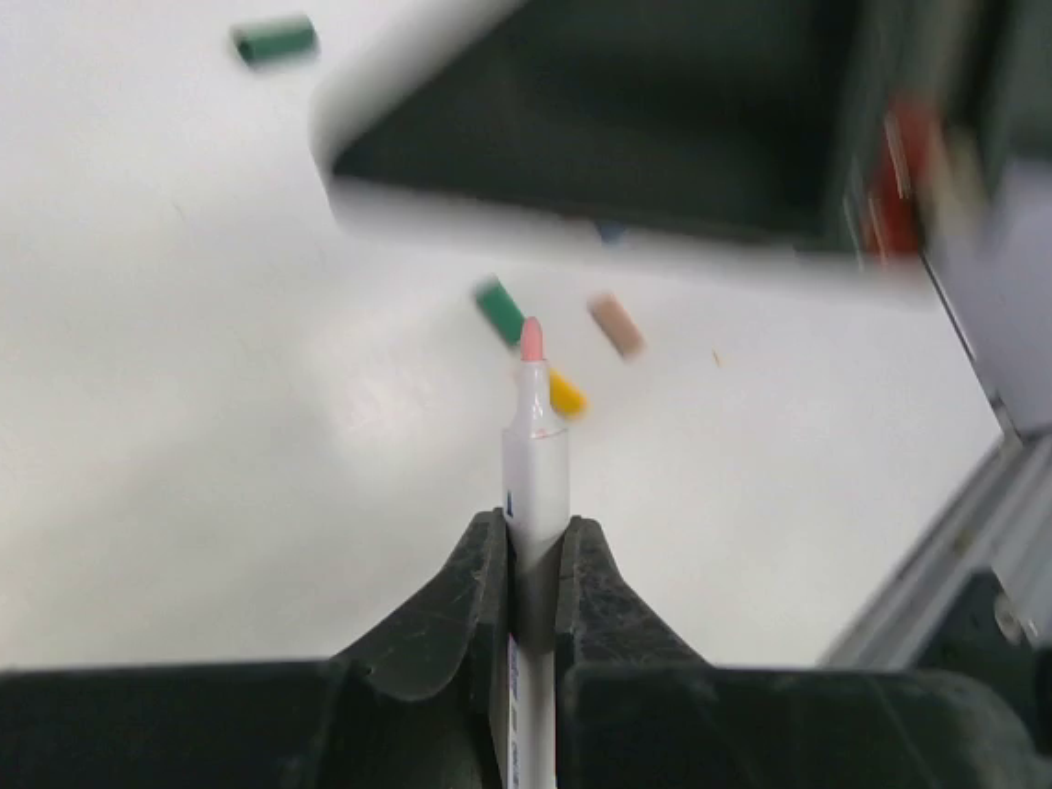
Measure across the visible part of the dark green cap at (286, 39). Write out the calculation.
True span: about 3.2 cm
Edges: (236, 49), (316, 34)
Span in the image = sqrt((316 - 236)^2 + (49 - 34)^2) = 81 px
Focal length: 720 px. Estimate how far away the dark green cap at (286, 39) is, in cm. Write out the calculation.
Distance from the camera = focal length * true span / span in the image = 720 * 3.2 / 81 = 28.4 cm
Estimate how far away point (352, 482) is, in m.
0.264
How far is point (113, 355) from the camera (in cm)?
22.8
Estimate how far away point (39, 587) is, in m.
0.205
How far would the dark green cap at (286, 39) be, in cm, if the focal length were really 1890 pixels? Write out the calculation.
Distance from the camera = focal length * true span / span in the image = 1890 * 3.2 / 81 = 74.7 cm
